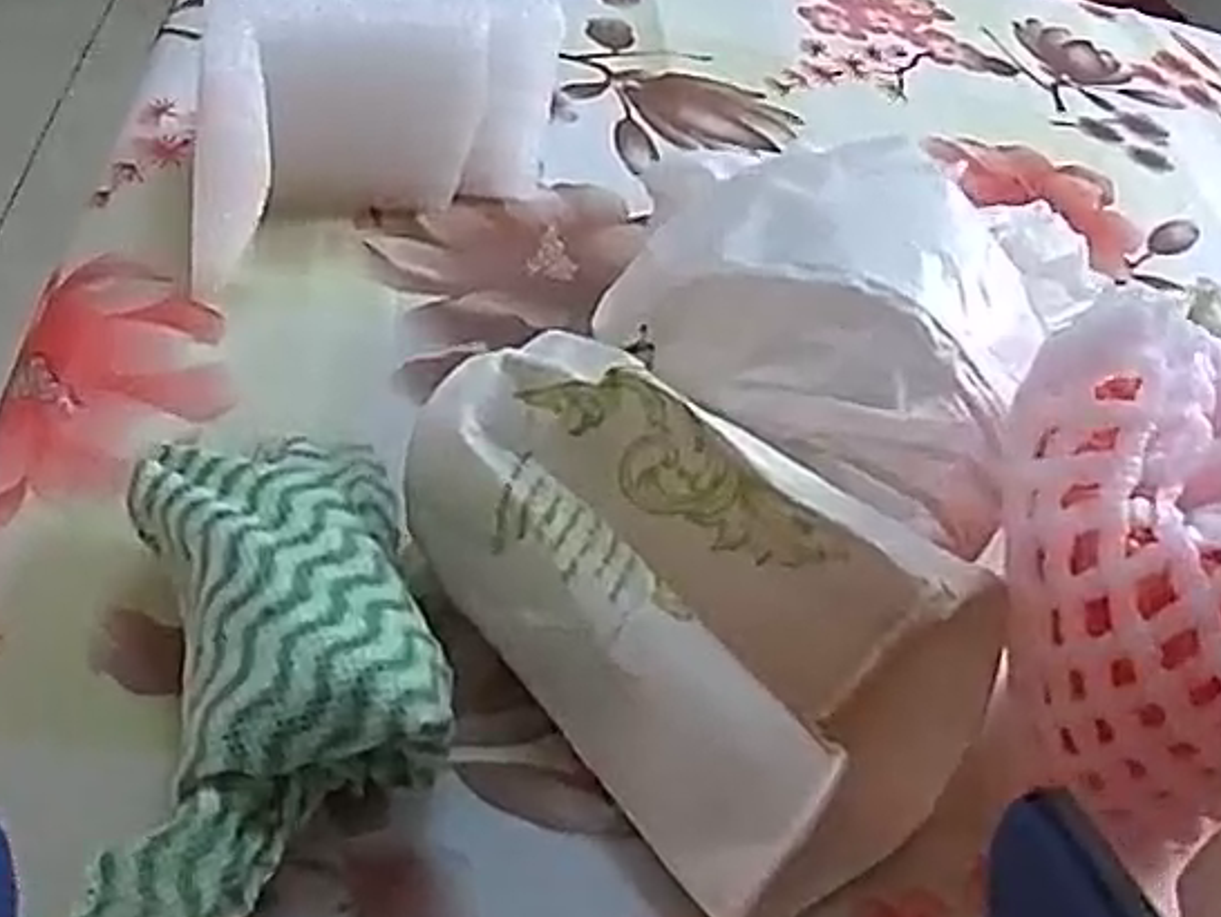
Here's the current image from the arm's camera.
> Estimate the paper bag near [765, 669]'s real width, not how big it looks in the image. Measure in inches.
I'd say 2.2 in.
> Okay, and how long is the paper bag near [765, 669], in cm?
I make the paper bag near [765, 669] about 10.1 cm.
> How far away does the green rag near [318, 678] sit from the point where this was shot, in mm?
Its depth is about 182 mm.
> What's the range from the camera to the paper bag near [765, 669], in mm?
The paper bag near [765, 669] sits about 208 mm away.
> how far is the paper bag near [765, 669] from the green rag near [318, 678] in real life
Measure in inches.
It comes to 2.8 in.
